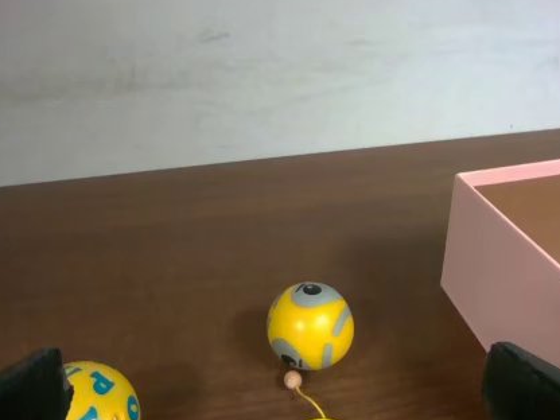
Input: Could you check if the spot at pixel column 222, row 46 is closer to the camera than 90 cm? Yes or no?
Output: Yes.
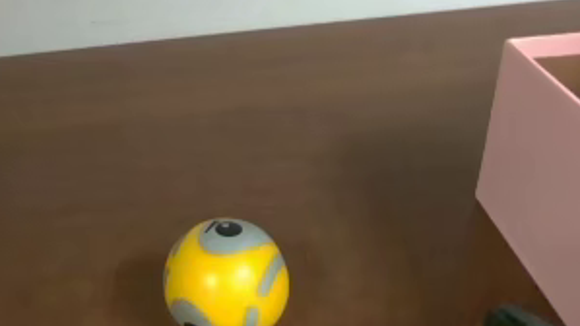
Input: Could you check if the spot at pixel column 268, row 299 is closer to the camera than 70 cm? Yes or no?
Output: Yes.
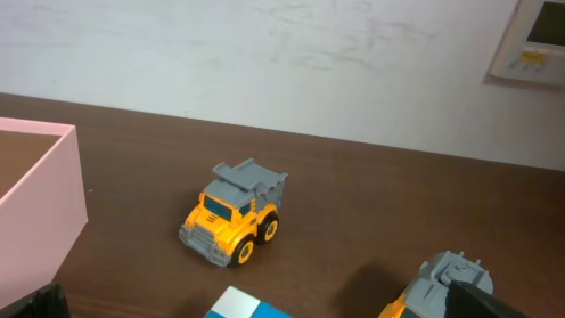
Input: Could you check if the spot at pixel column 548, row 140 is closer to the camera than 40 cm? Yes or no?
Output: No.
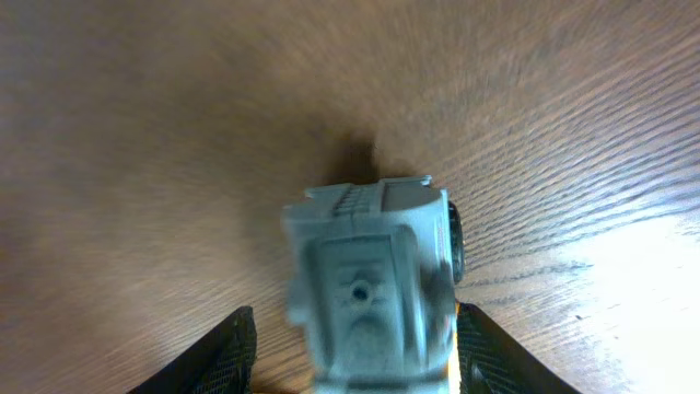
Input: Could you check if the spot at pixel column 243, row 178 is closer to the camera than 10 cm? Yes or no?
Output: No.
